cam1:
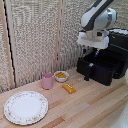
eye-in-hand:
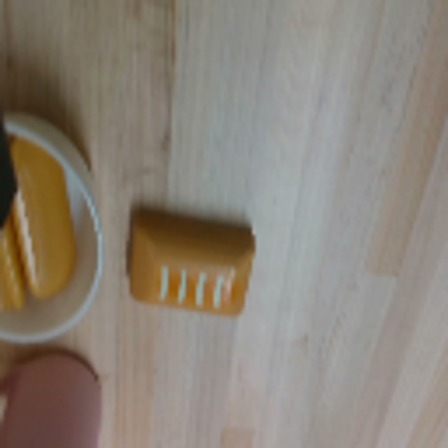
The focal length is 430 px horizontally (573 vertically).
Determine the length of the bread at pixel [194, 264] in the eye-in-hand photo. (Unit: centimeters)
8.9 cm

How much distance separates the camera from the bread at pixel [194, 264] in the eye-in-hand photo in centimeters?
32.4 cm

